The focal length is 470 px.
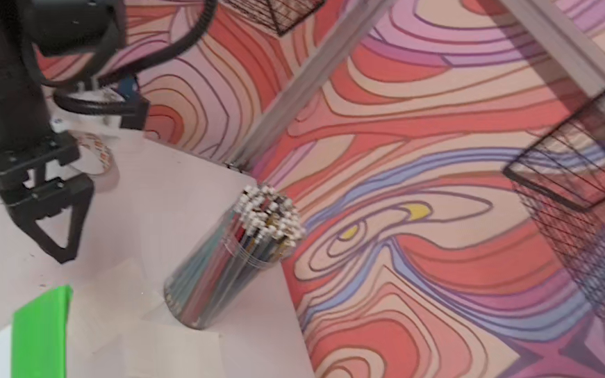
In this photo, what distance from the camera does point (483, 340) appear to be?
59.1 cm

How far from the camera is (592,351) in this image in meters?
0.525

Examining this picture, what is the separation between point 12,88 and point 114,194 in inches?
13.49

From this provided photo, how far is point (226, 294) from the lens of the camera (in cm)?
55.1

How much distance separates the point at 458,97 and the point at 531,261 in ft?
0.719

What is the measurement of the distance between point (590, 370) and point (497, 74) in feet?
1.081

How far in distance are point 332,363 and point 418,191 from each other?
0.261 meters

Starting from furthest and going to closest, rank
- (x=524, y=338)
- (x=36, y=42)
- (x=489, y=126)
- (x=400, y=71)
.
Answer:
(x=400, y=71)
(x=489, y=126)
(x=524, y=338)
(x=36, y=42)

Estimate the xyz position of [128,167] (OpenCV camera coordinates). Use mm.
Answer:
(-267, -32, 682)

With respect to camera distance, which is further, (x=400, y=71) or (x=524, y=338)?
(x=400, y=71)

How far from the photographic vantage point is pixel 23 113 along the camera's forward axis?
31.1 cm

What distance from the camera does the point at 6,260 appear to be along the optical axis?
0.450m

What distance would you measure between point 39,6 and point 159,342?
37.8 cm

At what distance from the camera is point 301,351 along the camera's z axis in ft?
2.312

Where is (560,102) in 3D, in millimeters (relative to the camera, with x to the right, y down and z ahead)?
(265, -81, 608)

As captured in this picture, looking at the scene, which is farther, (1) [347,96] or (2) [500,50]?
(1) [347,96]

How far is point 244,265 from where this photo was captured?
0.522 meters

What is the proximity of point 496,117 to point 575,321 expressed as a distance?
0.237 m

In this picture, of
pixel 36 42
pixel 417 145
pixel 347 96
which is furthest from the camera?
pixel 347 96

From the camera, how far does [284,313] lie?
72.9 centimetres

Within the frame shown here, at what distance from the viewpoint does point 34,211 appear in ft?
1.041

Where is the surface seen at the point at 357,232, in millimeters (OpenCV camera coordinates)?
(74, 64, 745)
